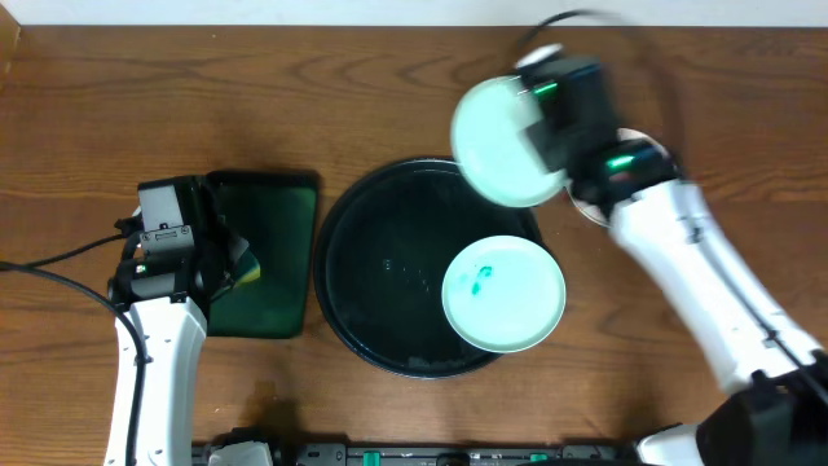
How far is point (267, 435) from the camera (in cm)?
69.5
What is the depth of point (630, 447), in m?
0.699
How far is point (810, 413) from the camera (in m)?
0.453
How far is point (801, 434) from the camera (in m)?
0.445
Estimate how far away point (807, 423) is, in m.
0.448
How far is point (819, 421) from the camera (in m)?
0.448
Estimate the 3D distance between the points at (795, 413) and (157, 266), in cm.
54.7
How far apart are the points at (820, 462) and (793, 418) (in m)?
0.035
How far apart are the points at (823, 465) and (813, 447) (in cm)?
1.8
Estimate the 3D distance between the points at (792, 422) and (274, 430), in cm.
55.2
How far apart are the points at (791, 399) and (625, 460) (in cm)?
28.1
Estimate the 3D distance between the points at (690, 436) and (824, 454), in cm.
12.3
